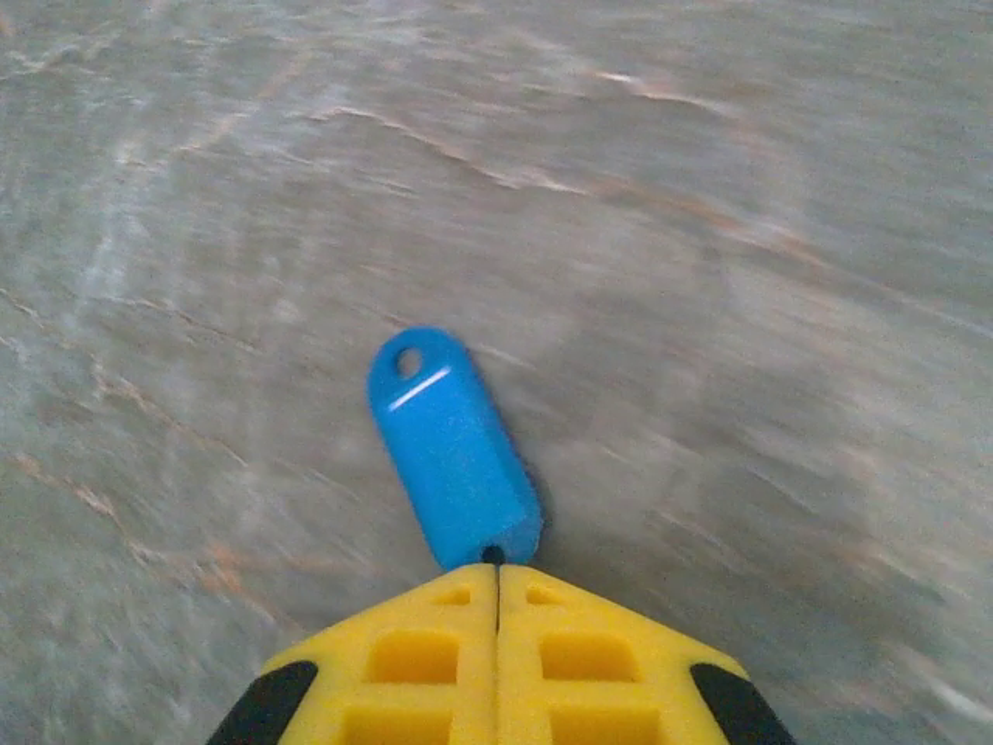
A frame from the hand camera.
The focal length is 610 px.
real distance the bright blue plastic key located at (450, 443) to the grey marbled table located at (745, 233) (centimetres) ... 5.8
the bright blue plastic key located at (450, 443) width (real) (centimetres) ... 2.0
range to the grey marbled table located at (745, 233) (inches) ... 3.8
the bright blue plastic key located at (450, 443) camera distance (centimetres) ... 10.0
